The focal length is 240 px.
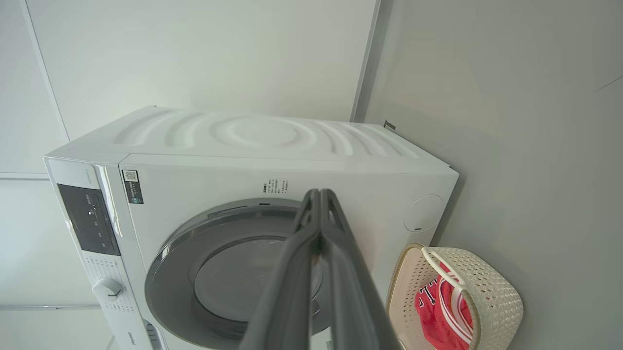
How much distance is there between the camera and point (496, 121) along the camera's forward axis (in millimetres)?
507

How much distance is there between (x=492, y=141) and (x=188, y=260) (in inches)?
27.04

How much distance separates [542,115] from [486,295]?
341mm

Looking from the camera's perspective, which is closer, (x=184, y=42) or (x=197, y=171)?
(x=197, y=171)

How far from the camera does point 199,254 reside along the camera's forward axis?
0.457 m

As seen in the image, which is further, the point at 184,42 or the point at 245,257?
the point at 184,42

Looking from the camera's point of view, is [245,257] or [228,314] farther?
[228,314]

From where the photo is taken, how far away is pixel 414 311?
58.2cm

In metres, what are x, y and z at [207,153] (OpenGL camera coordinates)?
(-0.203, 0.076, -0.462)

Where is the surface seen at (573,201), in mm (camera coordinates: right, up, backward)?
(415, -16, -357)

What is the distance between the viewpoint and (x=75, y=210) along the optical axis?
41.4 centimetres

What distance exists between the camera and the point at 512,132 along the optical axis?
1.550ft

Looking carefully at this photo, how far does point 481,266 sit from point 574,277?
5.71 inches

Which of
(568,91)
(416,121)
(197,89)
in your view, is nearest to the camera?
(568,91)

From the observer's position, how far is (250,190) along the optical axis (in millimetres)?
455

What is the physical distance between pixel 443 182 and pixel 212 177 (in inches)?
18.31

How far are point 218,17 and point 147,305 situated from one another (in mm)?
864

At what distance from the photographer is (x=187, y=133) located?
0.545 meters

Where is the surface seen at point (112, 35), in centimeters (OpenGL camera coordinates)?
(-66.0, 52.0, -75.0)

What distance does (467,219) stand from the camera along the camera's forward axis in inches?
22.02

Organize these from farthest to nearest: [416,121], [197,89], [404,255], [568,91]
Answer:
[197,89]
[416,121]
[404,255]
[568,91]

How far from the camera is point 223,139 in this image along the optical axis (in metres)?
0.540

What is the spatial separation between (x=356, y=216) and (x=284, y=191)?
16.1 centimetres
